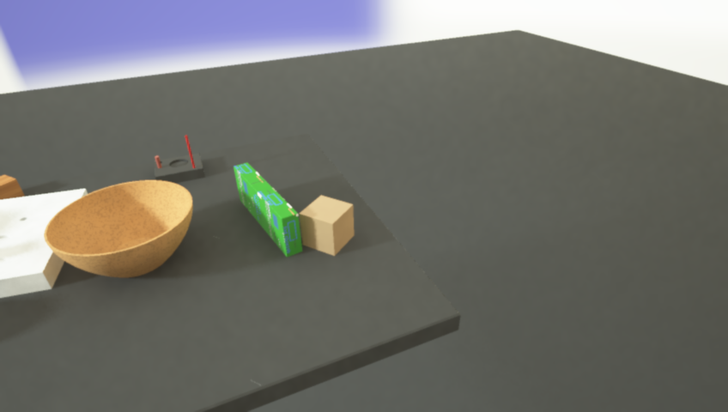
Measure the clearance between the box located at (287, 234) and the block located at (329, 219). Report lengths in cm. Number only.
0.8

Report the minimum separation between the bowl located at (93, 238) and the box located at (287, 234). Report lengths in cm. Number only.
8.4

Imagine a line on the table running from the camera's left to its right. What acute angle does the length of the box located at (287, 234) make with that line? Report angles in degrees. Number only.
56

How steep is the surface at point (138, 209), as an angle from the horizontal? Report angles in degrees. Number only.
57

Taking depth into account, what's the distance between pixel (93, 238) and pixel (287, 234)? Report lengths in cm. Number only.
27.9

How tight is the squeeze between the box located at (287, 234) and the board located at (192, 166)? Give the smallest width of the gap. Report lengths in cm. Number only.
12.0

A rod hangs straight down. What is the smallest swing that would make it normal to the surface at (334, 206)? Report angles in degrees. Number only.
0

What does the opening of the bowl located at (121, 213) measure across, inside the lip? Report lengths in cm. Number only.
17.2

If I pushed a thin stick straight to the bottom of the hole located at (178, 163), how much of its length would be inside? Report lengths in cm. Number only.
0.5

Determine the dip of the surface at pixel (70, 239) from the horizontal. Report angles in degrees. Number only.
60

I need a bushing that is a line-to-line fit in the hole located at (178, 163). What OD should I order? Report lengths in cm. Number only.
3.4

